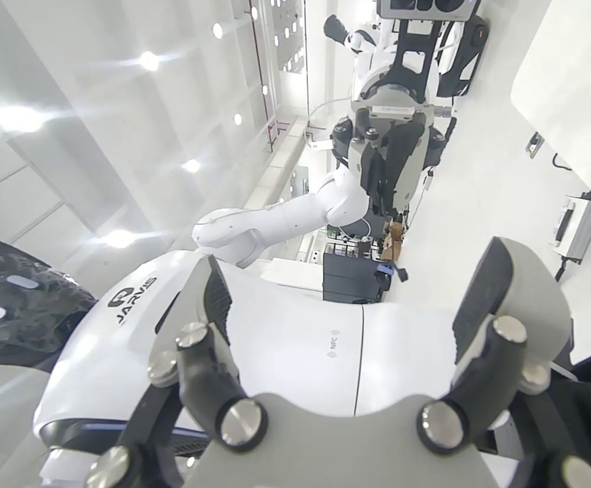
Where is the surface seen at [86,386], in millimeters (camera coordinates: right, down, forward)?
(-238, 166, 372)

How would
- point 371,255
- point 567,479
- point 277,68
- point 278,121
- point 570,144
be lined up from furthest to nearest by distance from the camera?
point 278,121
point 277,68
point 371,255
point 570,144
point 567,479

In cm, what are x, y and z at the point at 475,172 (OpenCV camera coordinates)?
(155.1, -61.8, 200.0)

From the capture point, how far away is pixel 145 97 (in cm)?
483.6

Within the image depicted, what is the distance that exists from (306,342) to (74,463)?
296 mm

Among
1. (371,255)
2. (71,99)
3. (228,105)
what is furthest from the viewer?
(228,105)

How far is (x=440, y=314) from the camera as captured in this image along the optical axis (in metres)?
0.380

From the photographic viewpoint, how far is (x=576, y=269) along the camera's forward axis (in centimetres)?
90.3

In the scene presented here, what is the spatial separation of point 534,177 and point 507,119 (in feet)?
2.112

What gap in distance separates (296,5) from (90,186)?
18.923 ft

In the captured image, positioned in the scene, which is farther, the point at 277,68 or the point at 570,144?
the point at 277,68

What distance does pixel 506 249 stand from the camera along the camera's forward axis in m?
0.074

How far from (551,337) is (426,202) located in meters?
3.819

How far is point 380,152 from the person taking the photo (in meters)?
0.158

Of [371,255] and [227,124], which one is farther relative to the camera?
[227,124]

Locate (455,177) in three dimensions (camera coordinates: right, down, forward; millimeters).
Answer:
(1668, -701, 2474)

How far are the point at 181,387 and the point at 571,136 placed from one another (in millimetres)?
514

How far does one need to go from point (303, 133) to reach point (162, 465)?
8399 millimetres

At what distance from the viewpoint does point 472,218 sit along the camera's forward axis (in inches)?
77.06

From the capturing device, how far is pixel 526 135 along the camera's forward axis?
1.354 metres

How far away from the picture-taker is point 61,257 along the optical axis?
4538 millimetres

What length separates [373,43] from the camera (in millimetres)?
2323

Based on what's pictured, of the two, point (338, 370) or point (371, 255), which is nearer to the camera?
point (338, 370)
